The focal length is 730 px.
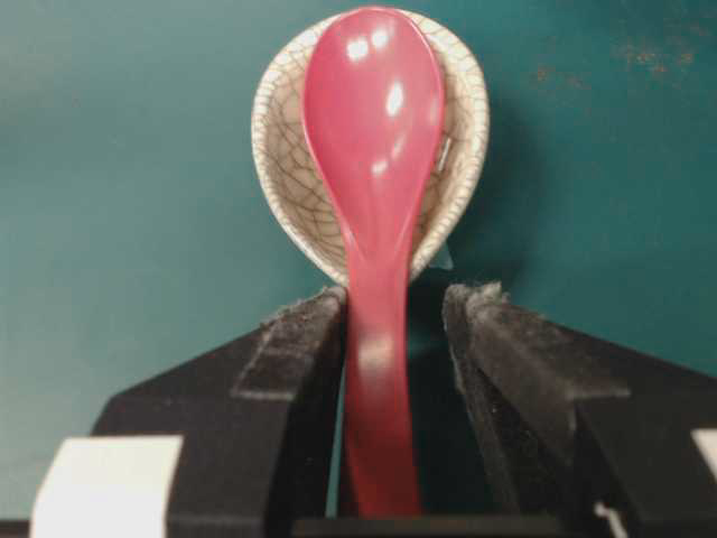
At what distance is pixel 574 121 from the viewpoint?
0.700ft

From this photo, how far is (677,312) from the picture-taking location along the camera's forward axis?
0.593 ft

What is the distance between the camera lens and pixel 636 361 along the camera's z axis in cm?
10.3

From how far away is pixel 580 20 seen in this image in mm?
233

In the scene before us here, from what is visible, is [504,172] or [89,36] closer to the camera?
[504,172]

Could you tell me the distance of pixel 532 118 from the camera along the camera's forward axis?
8.49 inches

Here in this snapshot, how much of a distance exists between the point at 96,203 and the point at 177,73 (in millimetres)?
55

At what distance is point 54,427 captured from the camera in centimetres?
18.2

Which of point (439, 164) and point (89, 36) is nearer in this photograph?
point (439, 164)

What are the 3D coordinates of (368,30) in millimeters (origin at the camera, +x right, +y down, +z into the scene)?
(4, -68, 200)

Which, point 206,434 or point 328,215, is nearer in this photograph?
point 206,434

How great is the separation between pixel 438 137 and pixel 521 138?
1.38 inches

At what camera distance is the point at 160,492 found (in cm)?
7.5

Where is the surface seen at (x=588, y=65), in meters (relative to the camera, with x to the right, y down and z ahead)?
(0.072, -0.066, 0.224)

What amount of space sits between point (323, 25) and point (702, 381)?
0.487ft

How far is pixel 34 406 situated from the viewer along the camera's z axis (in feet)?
0.608

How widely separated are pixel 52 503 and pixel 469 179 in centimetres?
13.3

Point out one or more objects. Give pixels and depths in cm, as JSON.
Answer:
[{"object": "small speckled dish", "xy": [459, 147], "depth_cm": 19.3}, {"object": "spoon", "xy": [374, 203], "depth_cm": 18.5}]
